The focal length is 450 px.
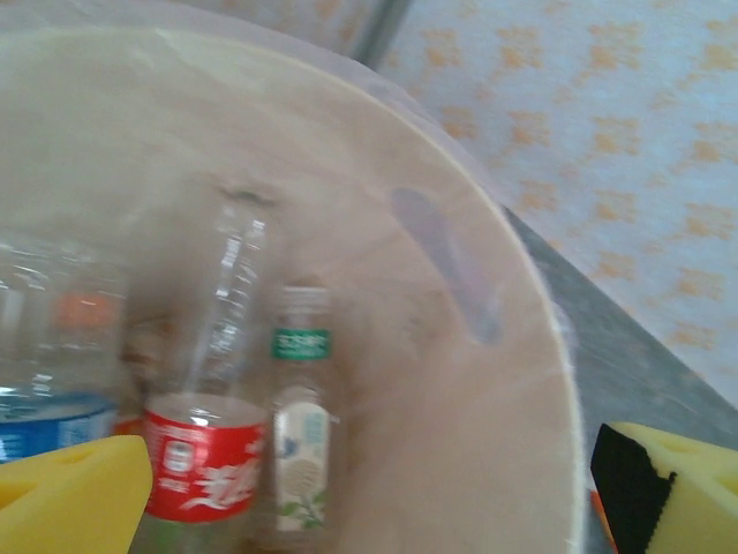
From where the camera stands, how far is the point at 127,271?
26.9cm

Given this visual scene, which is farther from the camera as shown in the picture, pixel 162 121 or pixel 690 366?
pixel 690 366

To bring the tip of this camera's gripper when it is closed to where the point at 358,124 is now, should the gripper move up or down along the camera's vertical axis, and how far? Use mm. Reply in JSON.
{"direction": "up", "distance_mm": 102}

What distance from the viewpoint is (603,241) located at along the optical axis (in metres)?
0.588

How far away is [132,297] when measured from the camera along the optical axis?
0.286m

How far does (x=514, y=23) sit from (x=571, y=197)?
0.220 m

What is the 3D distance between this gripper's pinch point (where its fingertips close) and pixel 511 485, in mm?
112

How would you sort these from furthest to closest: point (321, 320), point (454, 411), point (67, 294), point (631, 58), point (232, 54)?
point (631, 58) → point (321, 320) → point (67, 294) → point (454, 411) → point (232, 54)

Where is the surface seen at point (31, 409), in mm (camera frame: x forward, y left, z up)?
(184, 136, -54)

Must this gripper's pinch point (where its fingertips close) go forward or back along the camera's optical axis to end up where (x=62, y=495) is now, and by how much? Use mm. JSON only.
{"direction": "back", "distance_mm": 23}

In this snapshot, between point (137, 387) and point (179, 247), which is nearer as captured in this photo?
point (137, 387)

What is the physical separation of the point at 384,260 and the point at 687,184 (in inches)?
16.56

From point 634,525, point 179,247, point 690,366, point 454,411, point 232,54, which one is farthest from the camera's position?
point 690,366

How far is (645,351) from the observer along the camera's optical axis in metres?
0.616

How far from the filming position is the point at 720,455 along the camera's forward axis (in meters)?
0.073

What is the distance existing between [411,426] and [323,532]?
0.094 m

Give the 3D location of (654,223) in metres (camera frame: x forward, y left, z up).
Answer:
(0.535, -0.346, 0.065)

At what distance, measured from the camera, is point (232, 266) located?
0.270m

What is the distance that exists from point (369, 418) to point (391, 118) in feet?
0.625

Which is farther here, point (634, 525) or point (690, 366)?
point (690, 366)

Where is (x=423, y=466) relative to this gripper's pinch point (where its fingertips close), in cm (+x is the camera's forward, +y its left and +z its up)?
(14.0, -3.0, -6.3)

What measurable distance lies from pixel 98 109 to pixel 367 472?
0.796 feet

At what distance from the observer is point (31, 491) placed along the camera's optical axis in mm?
69

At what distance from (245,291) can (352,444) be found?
0.128m

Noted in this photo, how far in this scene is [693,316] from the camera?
0.586 meters

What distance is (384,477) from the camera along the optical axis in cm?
26.6

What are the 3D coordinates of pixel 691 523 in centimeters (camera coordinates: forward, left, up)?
(6.6, -4.8, -3.6)
